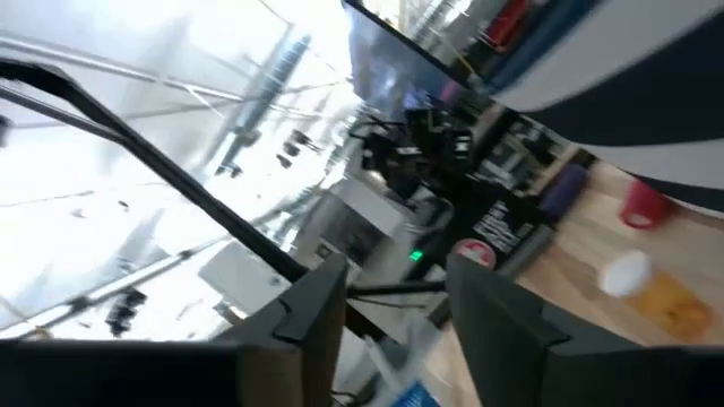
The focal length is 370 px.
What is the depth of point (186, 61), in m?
3.147
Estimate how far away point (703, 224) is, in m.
0.359
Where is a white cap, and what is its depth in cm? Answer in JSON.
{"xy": [625, 276], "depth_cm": 30.3}
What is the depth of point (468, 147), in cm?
54.7
